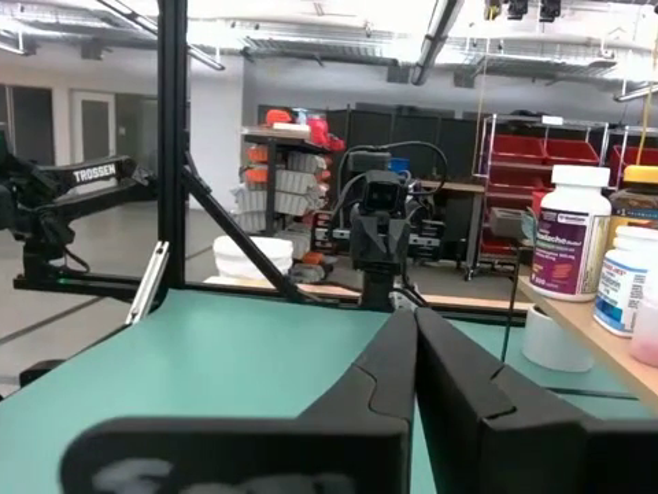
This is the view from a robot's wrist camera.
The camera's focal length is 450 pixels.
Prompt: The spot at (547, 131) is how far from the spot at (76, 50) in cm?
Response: roughly 471 centimetres

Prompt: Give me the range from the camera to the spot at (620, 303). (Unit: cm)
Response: roughly 32 centimetres

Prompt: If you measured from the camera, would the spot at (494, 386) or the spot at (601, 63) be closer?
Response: the spot at (494, 386)

